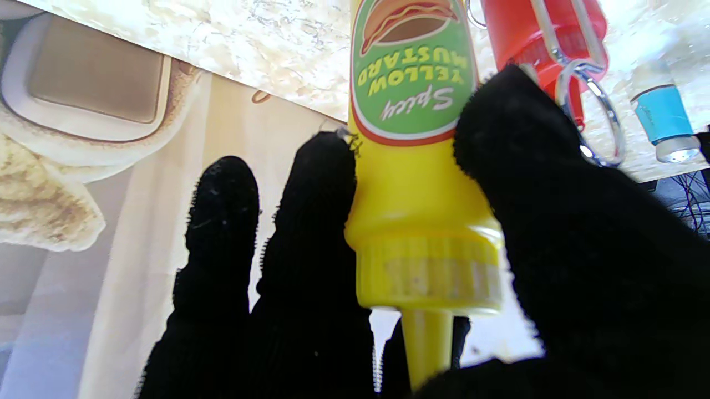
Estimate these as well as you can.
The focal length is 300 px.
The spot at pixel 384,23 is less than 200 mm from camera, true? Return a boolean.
True
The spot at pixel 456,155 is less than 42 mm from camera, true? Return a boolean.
False
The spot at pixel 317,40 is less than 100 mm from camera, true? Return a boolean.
False
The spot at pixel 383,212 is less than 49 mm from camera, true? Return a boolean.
False
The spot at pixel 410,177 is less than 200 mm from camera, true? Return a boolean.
True
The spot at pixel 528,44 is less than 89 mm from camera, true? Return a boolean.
False
